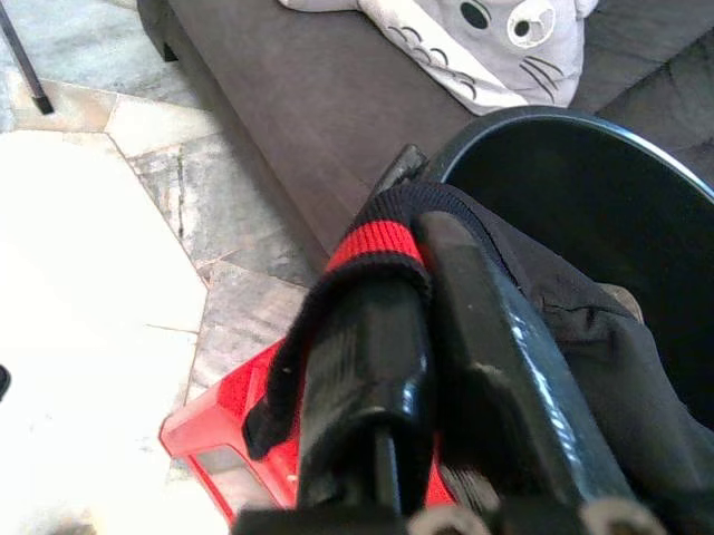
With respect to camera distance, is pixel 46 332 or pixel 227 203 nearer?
pixel 46 332

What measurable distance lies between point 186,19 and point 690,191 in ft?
2.671

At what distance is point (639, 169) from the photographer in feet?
1.011

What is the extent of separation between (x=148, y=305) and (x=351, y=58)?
0.563m

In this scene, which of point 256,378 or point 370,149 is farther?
point 370,149

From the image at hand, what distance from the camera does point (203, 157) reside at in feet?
3.360

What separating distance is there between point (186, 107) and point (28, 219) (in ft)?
1.401

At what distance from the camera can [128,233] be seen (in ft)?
2.892

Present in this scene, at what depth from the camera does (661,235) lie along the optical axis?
0.327 metres

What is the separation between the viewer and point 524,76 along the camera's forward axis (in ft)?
2.082

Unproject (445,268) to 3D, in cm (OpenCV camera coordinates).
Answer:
(1.4, 0.1, 7.1)

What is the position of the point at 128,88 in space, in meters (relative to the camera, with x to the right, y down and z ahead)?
(-0.522, -0.401, 1.029)

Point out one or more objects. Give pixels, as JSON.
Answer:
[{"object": "red-striped cuff", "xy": [374, 249]}]

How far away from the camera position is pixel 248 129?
2.623 ft

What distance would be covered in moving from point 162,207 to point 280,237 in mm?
251

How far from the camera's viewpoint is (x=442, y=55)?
2.144 ft

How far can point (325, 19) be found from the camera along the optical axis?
68.4 centimetres

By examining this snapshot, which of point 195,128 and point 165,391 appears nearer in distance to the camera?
point 165,391
